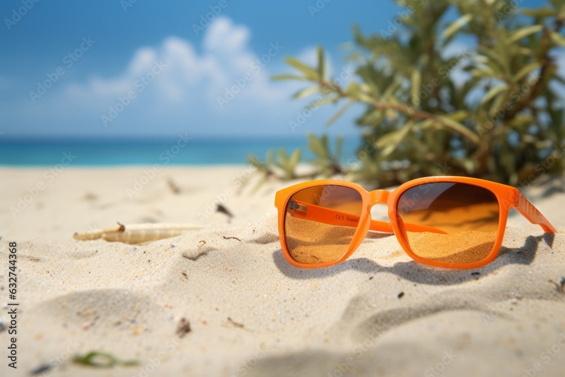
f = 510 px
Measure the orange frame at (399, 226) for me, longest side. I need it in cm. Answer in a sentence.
My estimate is 14.3 cm.
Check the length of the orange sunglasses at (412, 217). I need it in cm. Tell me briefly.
15.0 cm end to end.
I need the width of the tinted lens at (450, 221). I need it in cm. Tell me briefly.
Looks like 5.6 cm.
